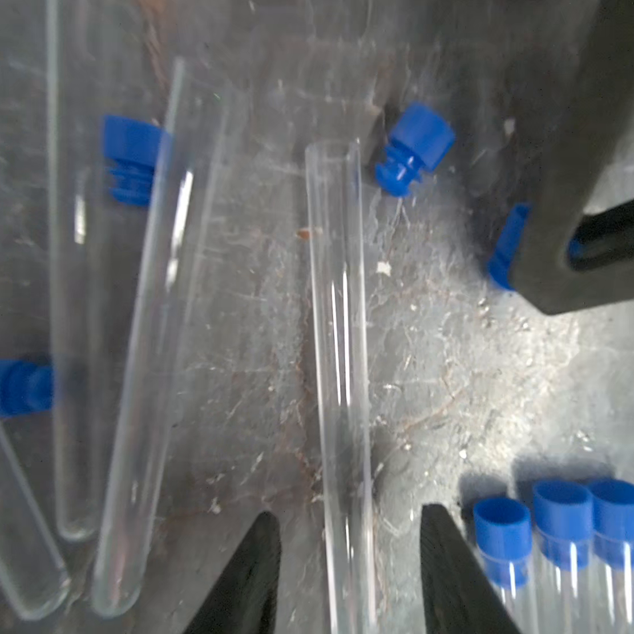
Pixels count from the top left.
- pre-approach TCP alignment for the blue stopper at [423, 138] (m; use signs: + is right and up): 0.02, 0.08
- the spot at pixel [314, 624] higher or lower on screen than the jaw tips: lower
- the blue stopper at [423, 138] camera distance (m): 0.10
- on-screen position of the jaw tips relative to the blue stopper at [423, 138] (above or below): below
